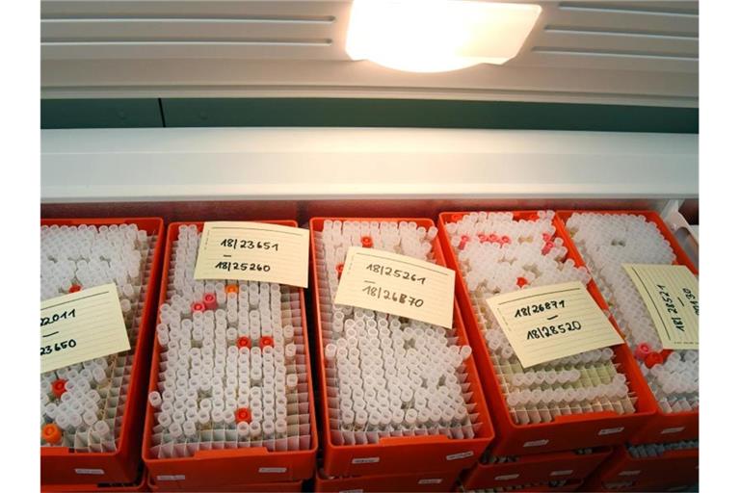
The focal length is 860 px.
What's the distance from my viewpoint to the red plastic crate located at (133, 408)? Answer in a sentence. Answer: It's about 994 millimeters away.
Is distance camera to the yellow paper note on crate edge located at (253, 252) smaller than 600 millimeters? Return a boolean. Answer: False
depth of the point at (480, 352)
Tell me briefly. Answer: About 1085 millimeters from the camera.
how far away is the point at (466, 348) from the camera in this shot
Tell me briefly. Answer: 1083 millimeters from the camera.
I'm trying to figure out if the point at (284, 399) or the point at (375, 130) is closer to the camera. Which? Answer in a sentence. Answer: The point at (284, 399) is the nearer one.
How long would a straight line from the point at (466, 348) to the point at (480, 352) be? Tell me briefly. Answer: Best guess: 19 millimeters.
